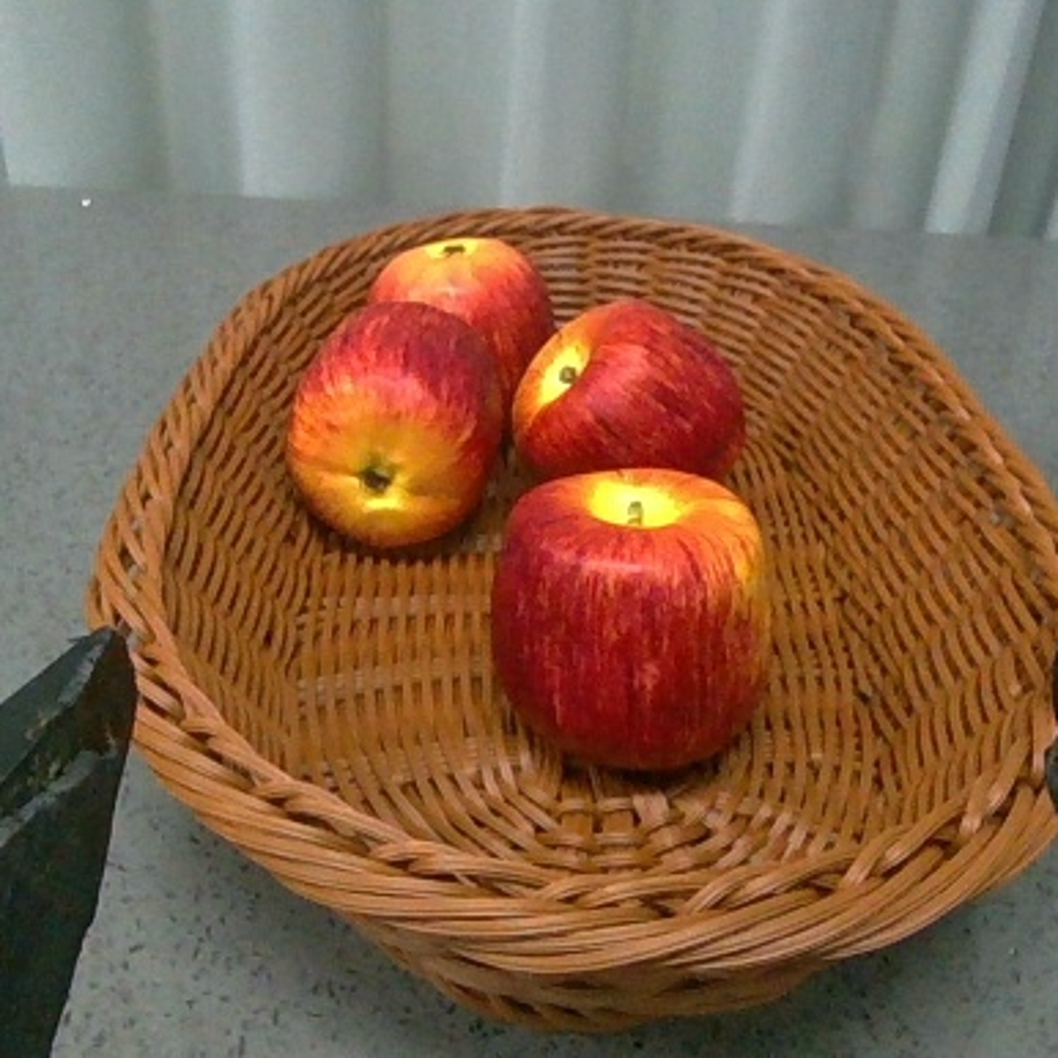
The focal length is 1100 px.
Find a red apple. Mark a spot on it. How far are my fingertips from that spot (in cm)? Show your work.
Where the fingertips would meet: pixel (571, 646), depth ≈ 10.2 cm
Red apple: pixel (626, 387), depth ≈ 31.5 cm
Forward = object depth - fingertip depth = 31.5 - 10.2 = 21.3 cm
Right of the fingertips ≈ 3.4 cm
Down from the fingertips ≈ -3.0 cm
Straight-line distance = √(forward² + right² + down²) = √(21.3² + 3.4² + (-3.0)²) = 21.8 cm
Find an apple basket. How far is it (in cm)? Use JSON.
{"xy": [322, 714], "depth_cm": 27.7}
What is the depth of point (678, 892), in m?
0.17
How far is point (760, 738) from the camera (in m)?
0.28
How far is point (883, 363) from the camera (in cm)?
35.9
